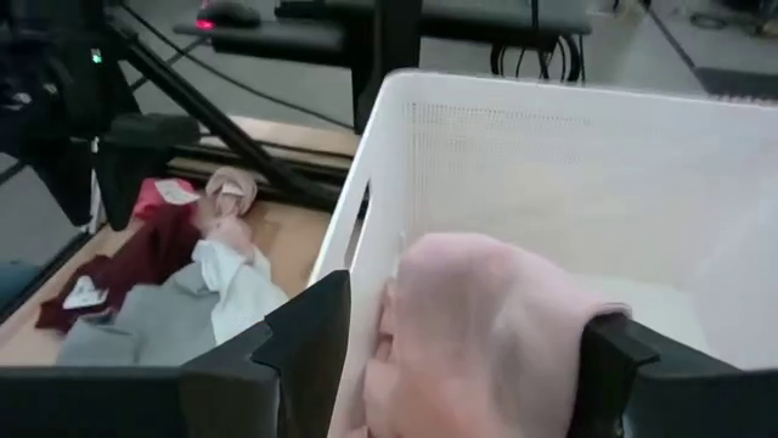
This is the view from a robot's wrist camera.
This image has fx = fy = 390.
Right or left: which way to slide the gripper toward the maroon garment @ [154, 253]?
Left.
What move in the plane at right angles to the fingers makes the tool tip face the white garment @ [252, 297] head-on? (Unit: mm) A rough figure will do.
156 mm to the left, 157 mm down.
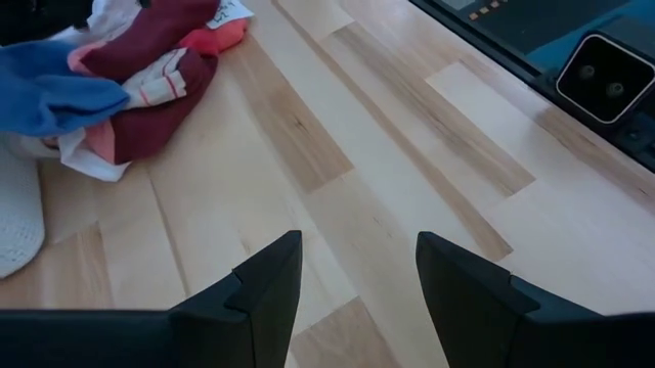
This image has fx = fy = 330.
Right or left: which way to slide the gripper toward the white garment @ [80, 158]?
Left.
What move in the plane at right angles to the fingers makes the tool tip face the maroon garment @ [144, 126] head-on? (Unit: mm) A rough figure will do.
152 mm to the left, 14 mm up.
